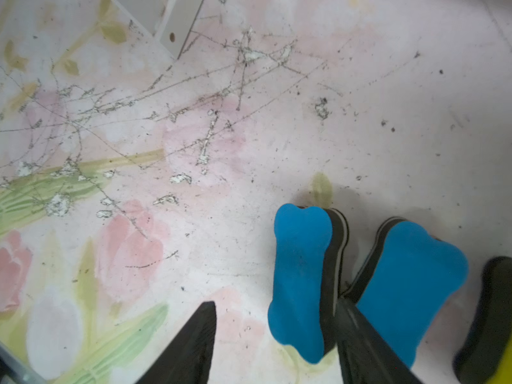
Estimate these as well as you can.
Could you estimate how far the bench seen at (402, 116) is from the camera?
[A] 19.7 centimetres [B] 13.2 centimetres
B
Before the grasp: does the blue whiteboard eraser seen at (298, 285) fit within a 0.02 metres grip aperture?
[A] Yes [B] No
B
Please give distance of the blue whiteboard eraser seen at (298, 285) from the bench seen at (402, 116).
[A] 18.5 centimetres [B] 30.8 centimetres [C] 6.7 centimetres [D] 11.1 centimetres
D
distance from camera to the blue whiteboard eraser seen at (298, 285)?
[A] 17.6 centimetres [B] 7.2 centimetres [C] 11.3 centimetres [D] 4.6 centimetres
C
